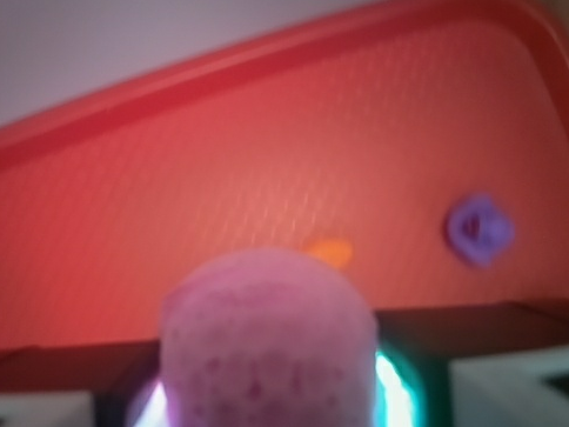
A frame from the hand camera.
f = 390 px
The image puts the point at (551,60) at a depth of 8.7 inches.
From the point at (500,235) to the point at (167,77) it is 7.6 inches.
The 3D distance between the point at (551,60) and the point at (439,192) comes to 4.1 inches.
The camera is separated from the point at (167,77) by 8.0 inches.
